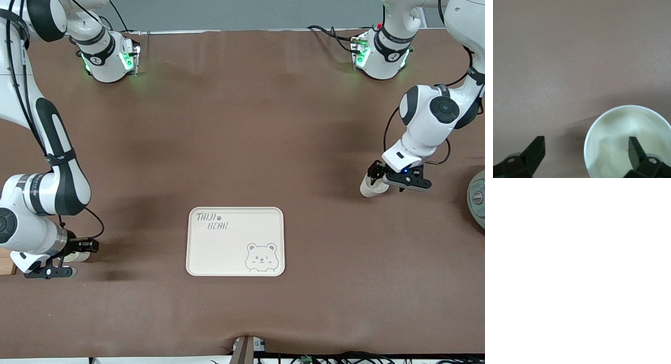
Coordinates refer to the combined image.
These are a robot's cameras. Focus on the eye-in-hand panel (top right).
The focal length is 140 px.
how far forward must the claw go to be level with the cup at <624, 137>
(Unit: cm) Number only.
2.8
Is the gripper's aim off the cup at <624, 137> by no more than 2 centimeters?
Nope
